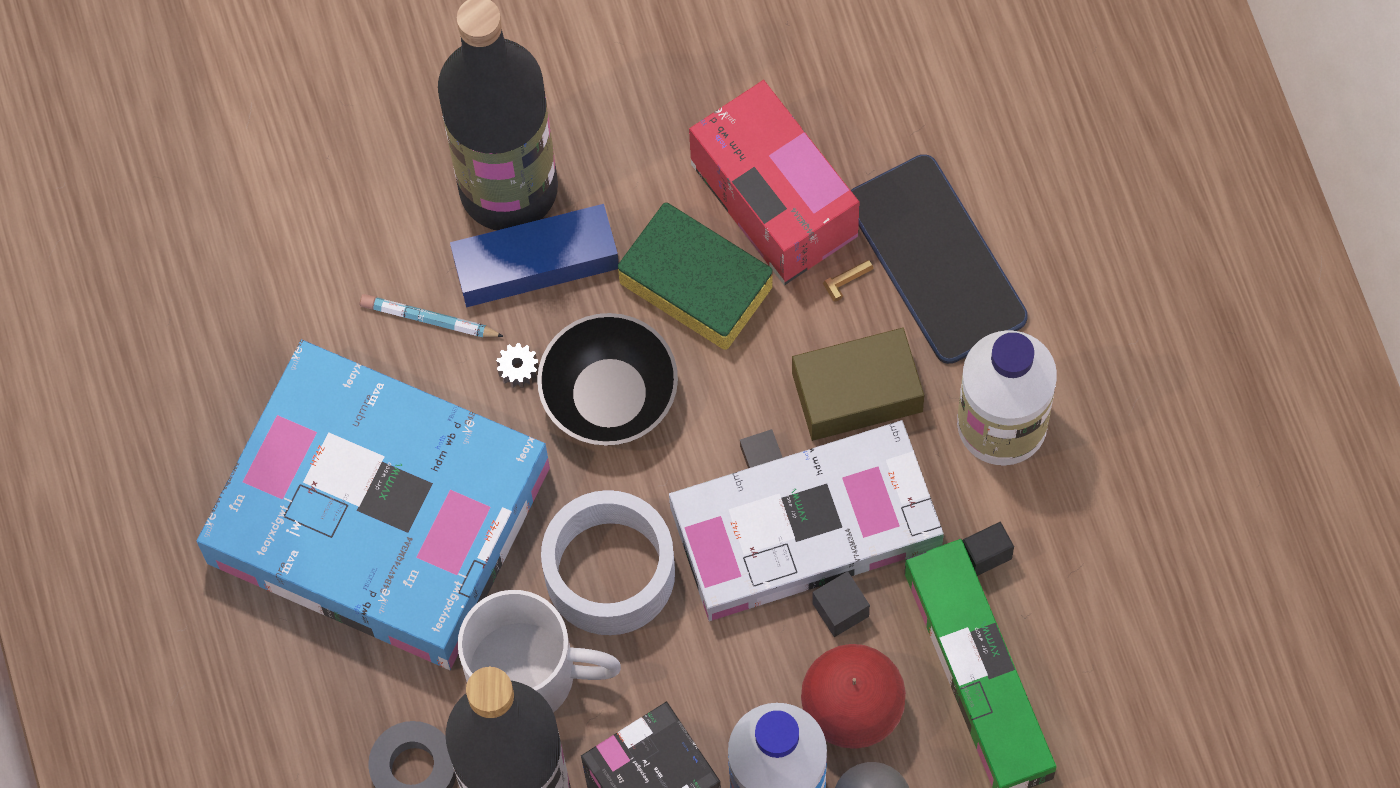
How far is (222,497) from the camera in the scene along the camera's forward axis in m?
2.84

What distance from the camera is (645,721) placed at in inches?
103.22

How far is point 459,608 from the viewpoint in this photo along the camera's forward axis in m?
2.81

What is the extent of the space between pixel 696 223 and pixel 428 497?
0.30m

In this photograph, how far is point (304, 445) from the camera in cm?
285.4

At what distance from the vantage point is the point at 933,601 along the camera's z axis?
111.18 inches

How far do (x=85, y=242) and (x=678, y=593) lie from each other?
0.53 meters

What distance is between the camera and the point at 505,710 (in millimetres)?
2545

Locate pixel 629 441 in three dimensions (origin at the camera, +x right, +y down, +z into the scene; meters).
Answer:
(-0.052, 0.035, 2.873)

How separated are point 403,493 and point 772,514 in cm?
26.9

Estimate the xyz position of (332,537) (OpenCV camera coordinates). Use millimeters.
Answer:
(-266, 104, 2830)

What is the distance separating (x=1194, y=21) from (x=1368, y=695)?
547mm

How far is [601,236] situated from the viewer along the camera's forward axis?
2.93 m

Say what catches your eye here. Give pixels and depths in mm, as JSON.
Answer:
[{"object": "bowl", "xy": [607, 379], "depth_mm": 2923}, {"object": "block", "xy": [760, 448], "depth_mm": 2890}]

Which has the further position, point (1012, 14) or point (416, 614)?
point (1012, 14)

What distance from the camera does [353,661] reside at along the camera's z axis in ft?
9.38
